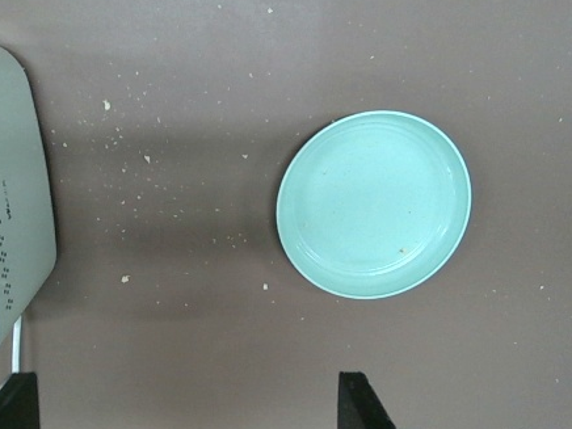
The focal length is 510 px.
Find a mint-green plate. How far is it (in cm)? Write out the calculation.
Position in the image: (373, 204)
Edge pixels: (277, 205), (470, 205)
Size in pixels = 470 - 277 = 193 px
Actual size ≈ 19.9 cm
Depth = focal length · actual size / size in pixels = 510 · 19.9 / 193 = 52.6 cm
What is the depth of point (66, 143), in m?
0.507
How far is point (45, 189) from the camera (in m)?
0.487
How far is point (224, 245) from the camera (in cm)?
54.2
